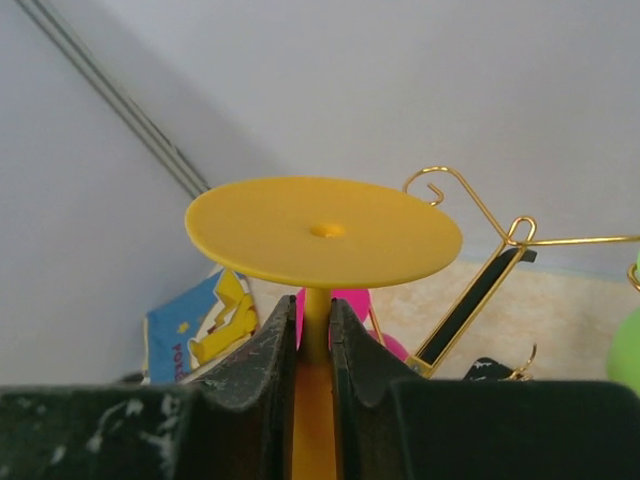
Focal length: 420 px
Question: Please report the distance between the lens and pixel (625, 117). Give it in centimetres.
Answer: Approximately 41.1 centimetres

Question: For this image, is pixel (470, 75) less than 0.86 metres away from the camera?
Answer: Yes

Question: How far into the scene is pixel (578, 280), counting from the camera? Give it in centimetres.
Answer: Approximately 57.2 centimetres

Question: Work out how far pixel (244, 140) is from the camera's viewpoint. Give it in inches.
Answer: Approximately 29.8 inches

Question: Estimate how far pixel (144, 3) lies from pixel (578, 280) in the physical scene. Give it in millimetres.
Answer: Approximately 723 millimetres

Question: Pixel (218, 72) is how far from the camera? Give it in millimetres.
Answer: Approximately 647 millimetres

